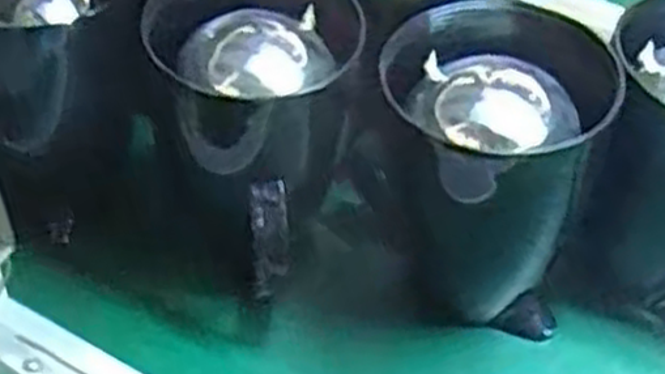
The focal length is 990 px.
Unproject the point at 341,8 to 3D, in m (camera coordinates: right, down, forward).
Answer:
(0.005, -0.110, 0.615)

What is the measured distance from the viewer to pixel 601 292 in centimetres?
68.7

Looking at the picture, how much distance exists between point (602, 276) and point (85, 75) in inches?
14.34

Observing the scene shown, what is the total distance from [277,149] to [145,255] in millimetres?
146

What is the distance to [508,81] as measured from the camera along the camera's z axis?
594 mm

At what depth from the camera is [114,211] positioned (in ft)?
2.35

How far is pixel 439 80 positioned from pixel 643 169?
0.13 m

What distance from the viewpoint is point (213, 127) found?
2.140ft

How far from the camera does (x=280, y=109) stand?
63.4cm

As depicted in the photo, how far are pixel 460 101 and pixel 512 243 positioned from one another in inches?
3.95

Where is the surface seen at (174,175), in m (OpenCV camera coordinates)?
(-0.112, -0.008, 0.691)

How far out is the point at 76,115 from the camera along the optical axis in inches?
25.68

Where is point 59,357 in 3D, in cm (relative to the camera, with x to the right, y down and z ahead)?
(-17.4, 10.8, 61.7)

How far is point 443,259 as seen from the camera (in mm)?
679

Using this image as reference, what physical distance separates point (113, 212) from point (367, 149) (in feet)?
0.63

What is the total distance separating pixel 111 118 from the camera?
0.66 meters

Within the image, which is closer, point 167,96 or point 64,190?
point 167,96

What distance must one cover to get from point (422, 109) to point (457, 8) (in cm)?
7.1

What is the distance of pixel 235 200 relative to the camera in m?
0.70

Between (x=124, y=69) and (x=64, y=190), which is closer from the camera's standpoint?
(x=124, y=69)
